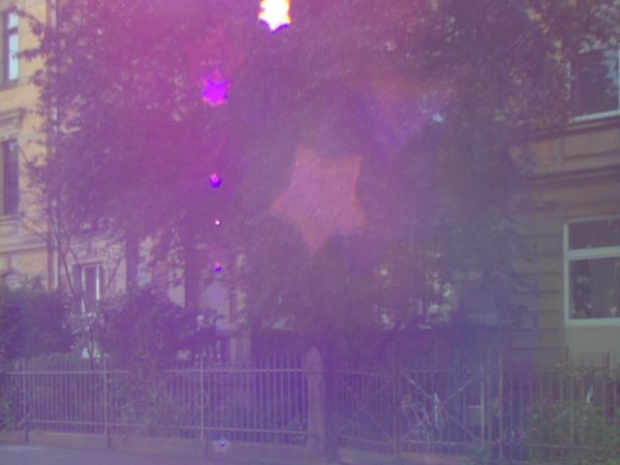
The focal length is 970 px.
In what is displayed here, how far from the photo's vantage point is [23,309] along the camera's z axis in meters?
21.1

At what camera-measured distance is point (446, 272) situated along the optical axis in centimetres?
1188

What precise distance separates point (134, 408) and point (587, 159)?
30.0ft

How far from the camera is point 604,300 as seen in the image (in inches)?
691

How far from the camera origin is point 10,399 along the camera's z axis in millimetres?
16586

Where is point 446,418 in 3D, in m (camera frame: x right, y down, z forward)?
(1.99, 2.68, 14.33)

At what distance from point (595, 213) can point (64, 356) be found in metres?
11.3

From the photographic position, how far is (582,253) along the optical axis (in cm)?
1730

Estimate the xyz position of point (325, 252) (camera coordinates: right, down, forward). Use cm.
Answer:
(17, 24, 1146)

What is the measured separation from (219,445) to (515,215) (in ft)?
16.7

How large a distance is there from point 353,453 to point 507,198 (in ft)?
12.1

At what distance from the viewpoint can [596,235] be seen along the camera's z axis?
20.5m

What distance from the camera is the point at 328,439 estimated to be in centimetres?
1254

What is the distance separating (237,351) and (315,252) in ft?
24.9

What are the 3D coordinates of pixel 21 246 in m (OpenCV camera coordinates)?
(-7.79, 0.36, 25.59)

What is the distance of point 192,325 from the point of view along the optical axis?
15.2m

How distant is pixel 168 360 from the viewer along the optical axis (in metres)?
14.7
